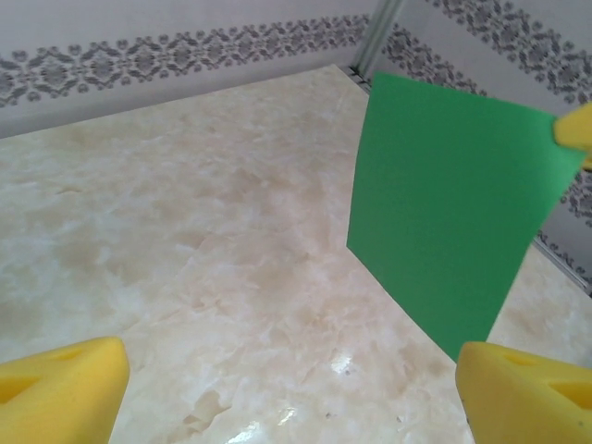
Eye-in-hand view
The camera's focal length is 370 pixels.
**Question:** Is the separation between the green paper seen at <463, 173> and the tool tip below 40 cm?
**Answer:** Yes.

